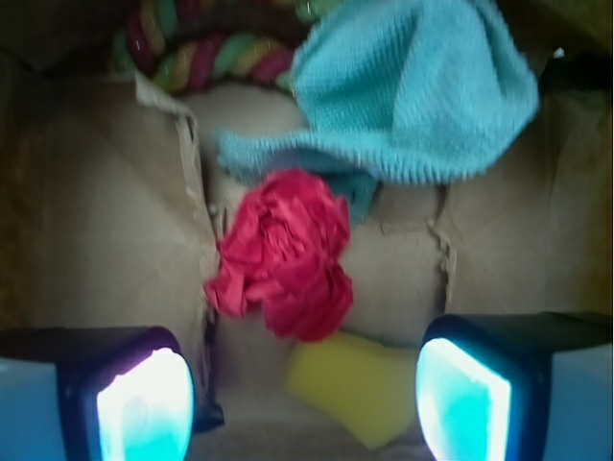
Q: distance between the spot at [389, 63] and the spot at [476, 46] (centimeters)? 2.7 cm
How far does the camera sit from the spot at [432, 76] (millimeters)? 81 mm
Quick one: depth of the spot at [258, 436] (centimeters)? 14.3 cm
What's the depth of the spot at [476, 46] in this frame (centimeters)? 7.8 cm
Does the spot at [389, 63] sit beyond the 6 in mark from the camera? no
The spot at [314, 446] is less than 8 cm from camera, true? no
